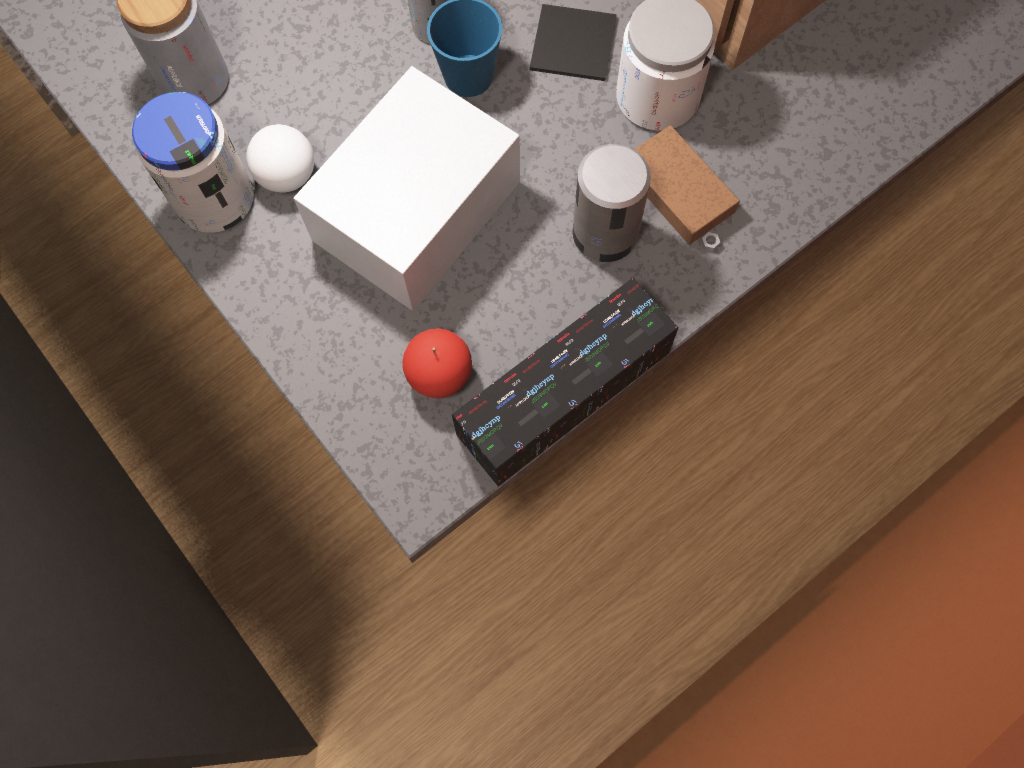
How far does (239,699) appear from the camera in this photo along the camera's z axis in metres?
1.280

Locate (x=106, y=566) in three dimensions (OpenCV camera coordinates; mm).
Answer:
(-442, 199, 1145)

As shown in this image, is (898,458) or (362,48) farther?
(898,458)

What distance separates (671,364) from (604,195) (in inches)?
31.51

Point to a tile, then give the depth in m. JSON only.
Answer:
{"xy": [573, 42], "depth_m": 1.127}

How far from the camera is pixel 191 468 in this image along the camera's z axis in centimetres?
166.5

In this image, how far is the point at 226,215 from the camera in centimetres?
104.1

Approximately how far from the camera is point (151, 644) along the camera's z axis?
109.0 centimetres

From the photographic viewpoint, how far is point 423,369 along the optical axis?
0.960 meters

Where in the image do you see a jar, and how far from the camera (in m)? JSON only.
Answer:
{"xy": [664, 62], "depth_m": 0.991}

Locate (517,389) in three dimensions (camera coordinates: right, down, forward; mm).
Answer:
(5, 5, 938)

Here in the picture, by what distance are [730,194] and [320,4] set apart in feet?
1.629

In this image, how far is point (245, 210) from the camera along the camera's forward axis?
3.483 feet

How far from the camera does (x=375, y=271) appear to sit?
100.5 centimetres

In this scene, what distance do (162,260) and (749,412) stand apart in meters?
1.008

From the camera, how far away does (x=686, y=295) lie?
104.0 cm

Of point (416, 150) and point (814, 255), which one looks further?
point (814, 255)

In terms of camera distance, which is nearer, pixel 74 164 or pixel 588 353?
pixel 588 353
